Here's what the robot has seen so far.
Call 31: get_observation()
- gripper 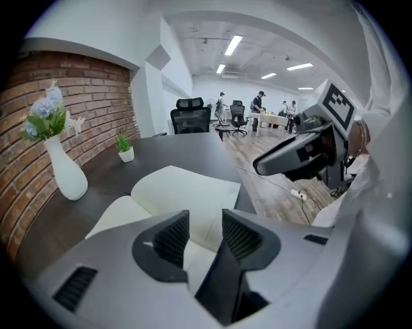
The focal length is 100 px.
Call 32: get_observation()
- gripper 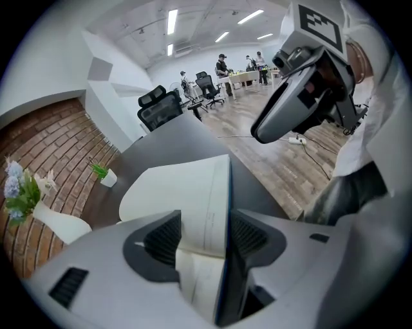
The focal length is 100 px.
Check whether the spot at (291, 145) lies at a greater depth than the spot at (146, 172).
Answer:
yes
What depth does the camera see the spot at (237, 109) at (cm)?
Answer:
Approximately 220.5 cm.
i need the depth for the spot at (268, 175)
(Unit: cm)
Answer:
The depth is 89.3 cm.
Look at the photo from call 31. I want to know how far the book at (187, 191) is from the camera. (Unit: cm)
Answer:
19.9 cm.
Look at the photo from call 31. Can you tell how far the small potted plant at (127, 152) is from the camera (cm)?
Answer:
It's 32.7 cm away.
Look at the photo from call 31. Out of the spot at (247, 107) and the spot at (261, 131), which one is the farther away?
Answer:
The spot at (247, 107) lies farther out.
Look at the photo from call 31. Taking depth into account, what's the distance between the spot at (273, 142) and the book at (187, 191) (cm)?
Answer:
Approximately 332.0 cm.
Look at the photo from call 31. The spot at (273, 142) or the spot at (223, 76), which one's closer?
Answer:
The spot at (273, 142), I think.
